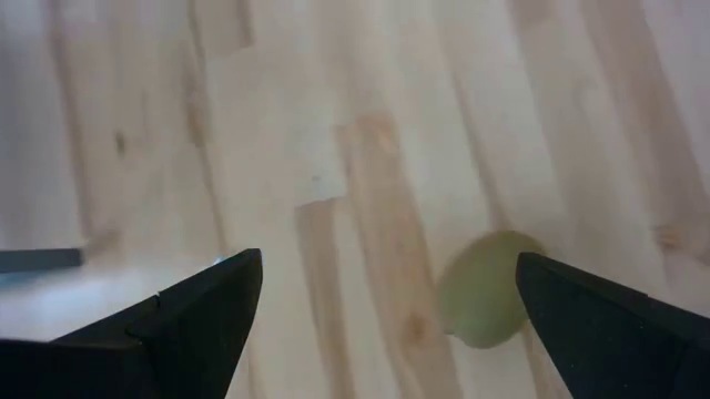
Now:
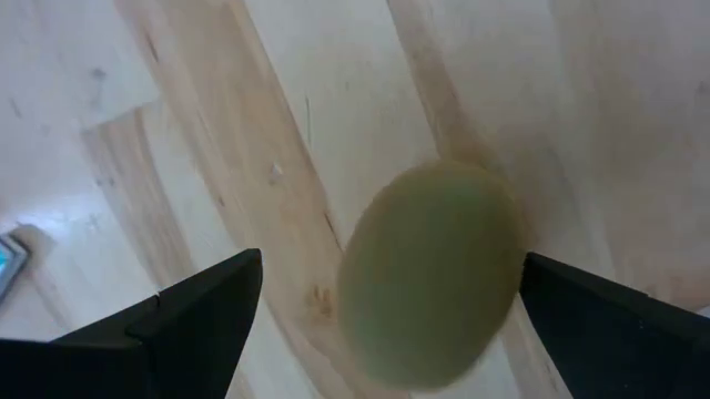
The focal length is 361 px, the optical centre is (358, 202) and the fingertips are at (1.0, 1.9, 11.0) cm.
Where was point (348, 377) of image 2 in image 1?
[425, 387]
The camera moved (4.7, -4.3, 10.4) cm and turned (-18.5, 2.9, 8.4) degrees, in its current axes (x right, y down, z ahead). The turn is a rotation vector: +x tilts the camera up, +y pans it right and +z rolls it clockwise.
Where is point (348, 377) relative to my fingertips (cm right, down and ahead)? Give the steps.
Same point in image 1: (425, 387)
Lens distortion: small
With the camera's turn undone = (425, 387) rotated by (18.5, -2.9, -8.4) degrees = (416, 247)
Shift in y = 247 - 377 = -130 px
Pixels from centre = 247 - 202 = 45 px
Depth = (focal length * move down - pixels from centre * move ahead) / shift = (361 * (-4.3) - 45 * 10.4) / (-130) = (-1552.3 - 468) / (-130) = -2020.3 / (-130) = 15.5 cm
Right of the camera = (x - centre x) * depth / focal length = (348 - 358) * 15.5 / 361 = -0.4 cm
Down from the camera = (y - centre y) * depth / focal length = (377 - 202) * 15.5 / 361 = 7.5 cm
From the fingertips = (right, down, depth) - fingertips = (-0.4, 7.5, 15.5) - (1.0, 1.9, 11.0) = (-1.4, 5.6, 4.5) cm
If I closed now, would that point be between the fingertips? no
